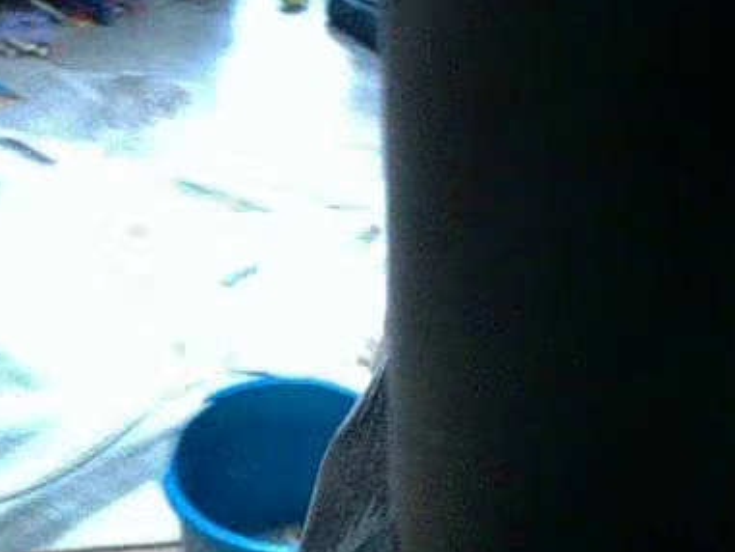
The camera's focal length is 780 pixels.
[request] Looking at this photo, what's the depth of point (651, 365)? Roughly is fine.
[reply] roughly 2 inches
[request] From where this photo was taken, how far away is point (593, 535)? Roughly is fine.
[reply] roughly 3 inches
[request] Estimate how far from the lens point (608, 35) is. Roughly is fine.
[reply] roughly 2 inches
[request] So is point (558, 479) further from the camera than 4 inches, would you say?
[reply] no
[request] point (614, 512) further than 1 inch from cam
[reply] yes
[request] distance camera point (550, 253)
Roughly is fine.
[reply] roughly 2 inches
